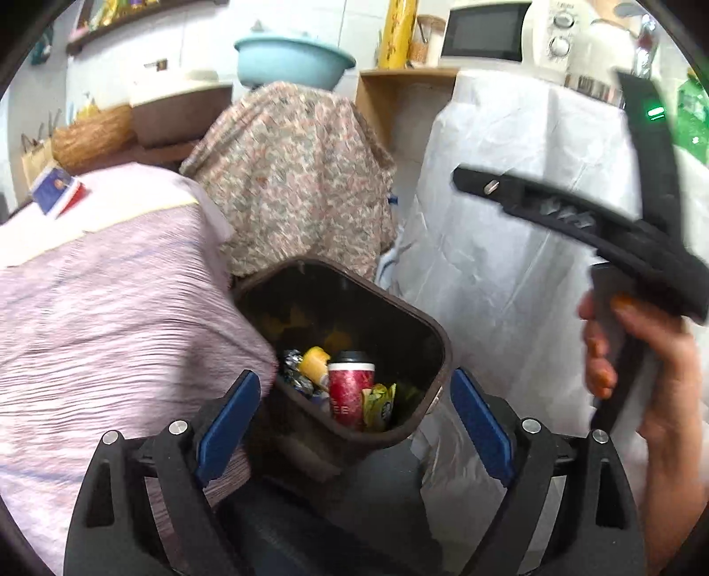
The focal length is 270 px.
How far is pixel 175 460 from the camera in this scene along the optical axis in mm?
52

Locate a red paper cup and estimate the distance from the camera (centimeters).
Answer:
[349,390], 41.5 centimeters

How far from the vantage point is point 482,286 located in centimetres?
38.7

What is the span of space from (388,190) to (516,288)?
543mm

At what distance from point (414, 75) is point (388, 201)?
0.391 meters

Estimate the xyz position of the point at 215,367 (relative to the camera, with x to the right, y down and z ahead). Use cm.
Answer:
(-8.2, 4.1, 14.0)

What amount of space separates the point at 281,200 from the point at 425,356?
1.573ft

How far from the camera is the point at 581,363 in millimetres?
206

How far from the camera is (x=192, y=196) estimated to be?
23.2cm

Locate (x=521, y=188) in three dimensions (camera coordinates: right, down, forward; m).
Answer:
(0.071, -0.047, 0.094)

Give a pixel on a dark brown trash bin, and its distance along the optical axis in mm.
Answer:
(425, 336), 373 mm

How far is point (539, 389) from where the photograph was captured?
0.270m

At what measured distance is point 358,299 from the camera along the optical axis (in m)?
0.424

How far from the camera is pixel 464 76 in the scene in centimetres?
34.4

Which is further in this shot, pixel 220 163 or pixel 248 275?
pixel 248 275

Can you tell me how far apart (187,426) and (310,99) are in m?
0.630

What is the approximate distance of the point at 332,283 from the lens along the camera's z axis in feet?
1.442

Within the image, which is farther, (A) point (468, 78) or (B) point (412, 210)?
(B) point (412, 210)

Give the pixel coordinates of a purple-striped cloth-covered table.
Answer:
[97, 319]

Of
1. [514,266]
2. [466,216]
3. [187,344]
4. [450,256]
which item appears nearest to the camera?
[187,344]
